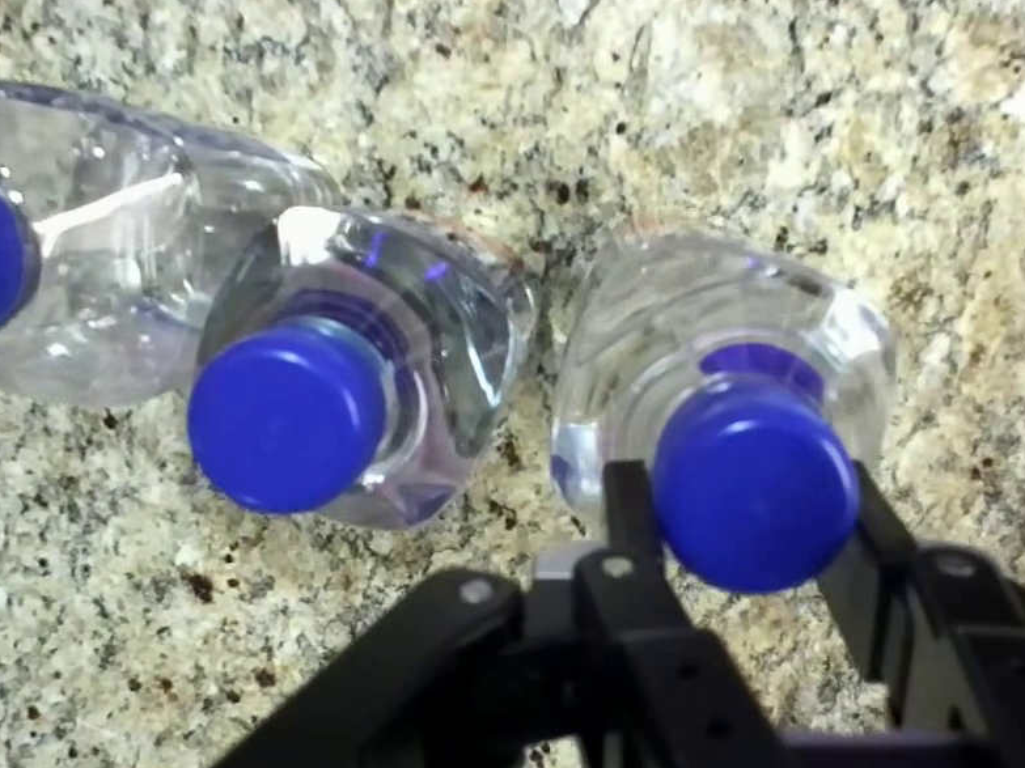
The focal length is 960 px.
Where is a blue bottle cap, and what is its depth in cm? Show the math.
Location: (754, 476)
Endpoints: (732, 385), (777, 589)
Size in the image = sqrt((777 - 732)^2 + (589 - 385)^2) = 209 px
Actual size: about 3.1 cm
Depth = focal length * actual size / size in the image = 960 * 3.1 / 209 = 14.2 cm
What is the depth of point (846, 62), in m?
0.31
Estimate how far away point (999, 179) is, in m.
0.32
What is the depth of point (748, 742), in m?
0.09
